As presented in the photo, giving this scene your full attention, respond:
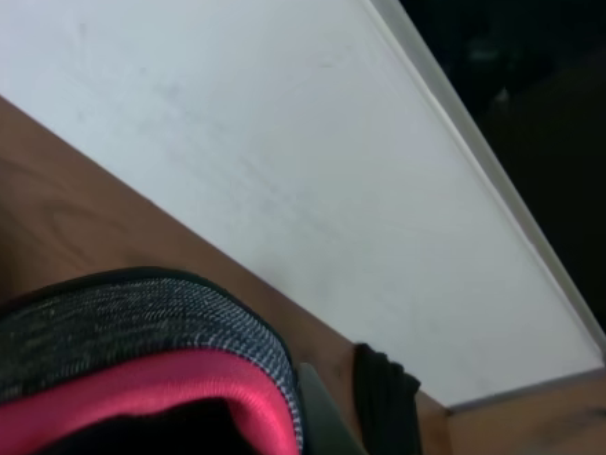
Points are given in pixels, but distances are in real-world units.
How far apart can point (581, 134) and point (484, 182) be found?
0.139 meters

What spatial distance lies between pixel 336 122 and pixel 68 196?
1.025 ft

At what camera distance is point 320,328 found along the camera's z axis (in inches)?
31.53

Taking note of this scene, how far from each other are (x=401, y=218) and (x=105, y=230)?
0.386 m

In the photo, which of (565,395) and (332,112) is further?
(565,395)

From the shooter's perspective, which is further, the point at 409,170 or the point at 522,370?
the point at 522,370

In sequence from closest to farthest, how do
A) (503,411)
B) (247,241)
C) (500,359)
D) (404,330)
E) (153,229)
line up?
1. (153,229)
2. (247,241)
3. (404,330)
4. (500,359)
5. (503,411)

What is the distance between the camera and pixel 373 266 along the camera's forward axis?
70.8 centimetres

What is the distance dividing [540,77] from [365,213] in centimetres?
26.1

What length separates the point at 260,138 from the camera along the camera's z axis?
52.3 centimetres

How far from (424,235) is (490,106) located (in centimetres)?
19.6

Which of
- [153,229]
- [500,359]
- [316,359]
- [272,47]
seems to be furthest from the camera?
[500,359]

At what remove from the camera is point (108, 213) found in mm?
517

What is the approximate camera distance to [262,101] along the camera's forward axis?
1.605 feet

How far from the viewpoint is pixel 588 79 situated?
1.769ft

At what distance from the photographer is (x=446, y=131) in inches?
21.04

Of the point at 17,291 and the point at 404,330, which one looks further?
the point at 404,330

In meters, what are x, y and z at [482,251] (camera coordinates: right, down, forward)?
(0.271, 0.037, 0.693)

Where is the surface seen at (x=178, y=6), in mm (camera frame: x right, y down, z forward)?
(-118, -208, 413)

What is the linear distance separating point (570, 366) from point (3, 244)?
42.05 inches

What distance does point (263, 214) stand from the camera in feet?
2.015

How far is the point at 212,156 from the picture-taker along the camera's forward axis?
54.0 cm

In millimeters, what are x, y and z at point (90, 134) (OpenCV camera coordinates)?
(-249, -109, 507)
